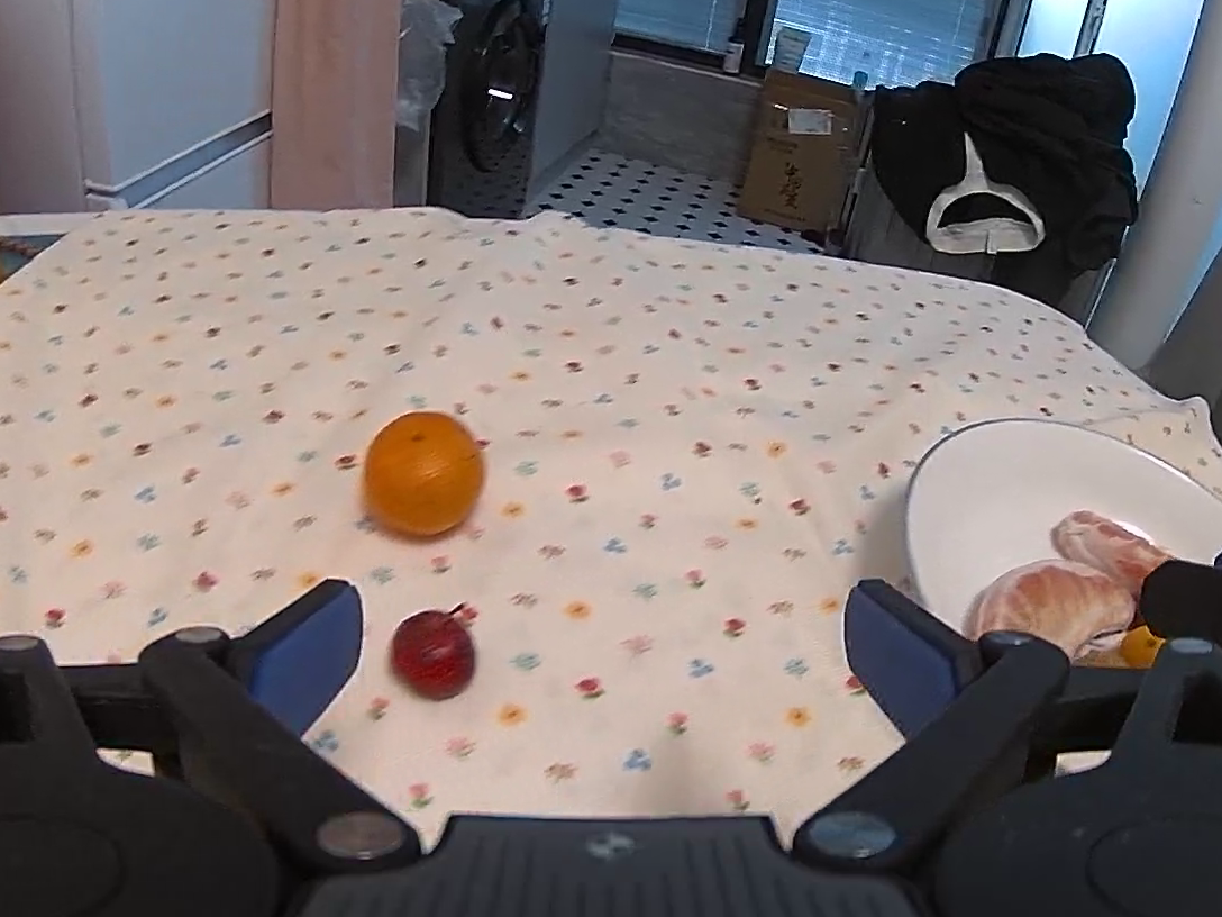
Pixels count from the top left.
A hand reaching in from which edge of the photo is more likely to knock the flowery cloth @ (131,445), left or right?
Left.
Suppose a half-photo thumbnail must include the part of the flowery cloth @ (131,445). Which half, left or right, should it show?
Left.
